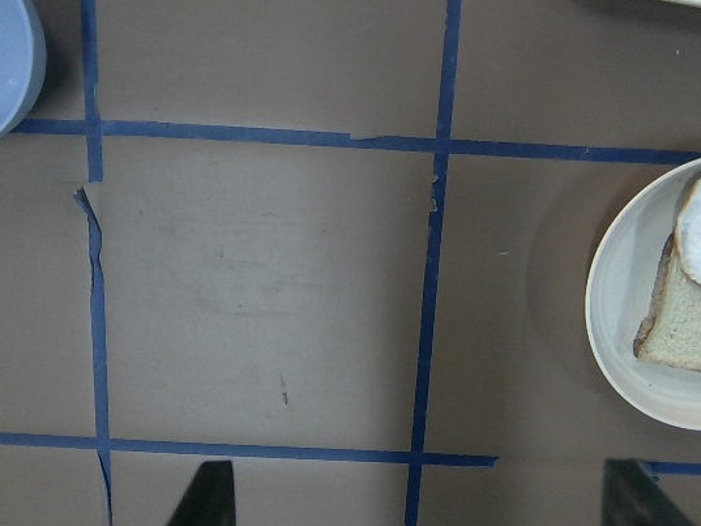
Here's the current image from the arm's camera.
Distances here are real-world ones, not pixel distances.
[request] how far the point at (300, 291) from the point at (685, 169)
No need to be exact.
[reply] 274 millimetres.
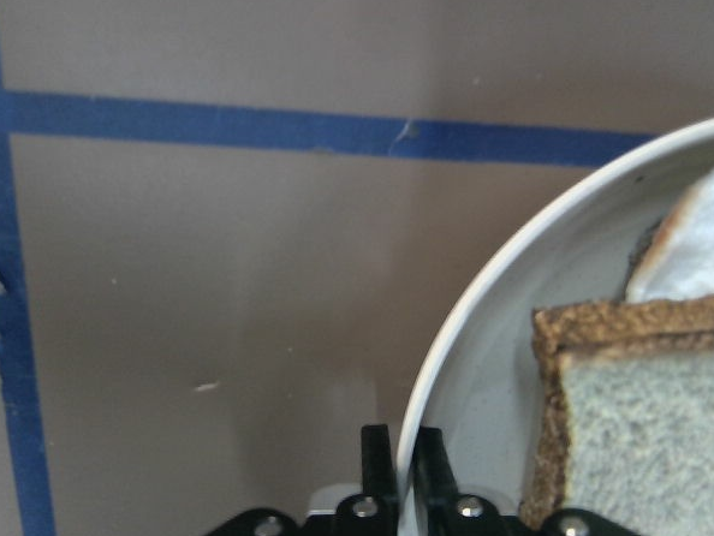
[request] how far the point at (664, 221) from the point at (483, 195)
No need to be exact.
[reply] 44 millimetres.
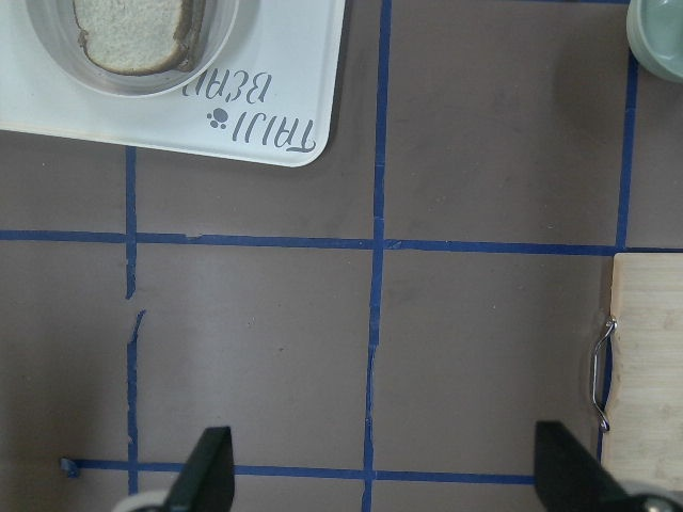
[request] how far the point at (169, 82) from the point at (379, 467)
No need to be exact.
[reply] 435 millimetres.
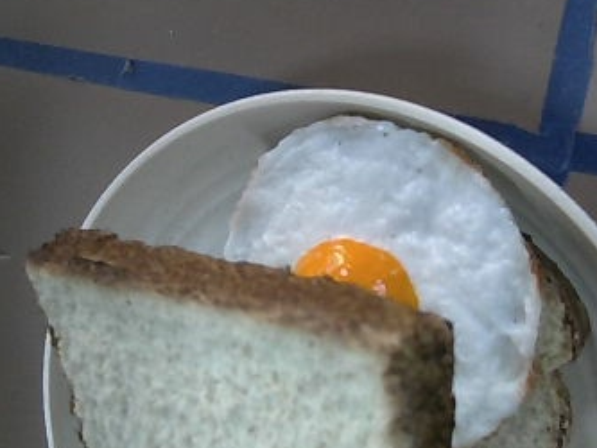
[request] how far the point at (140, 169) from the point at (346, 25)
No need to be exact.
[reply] 71 millimetres.
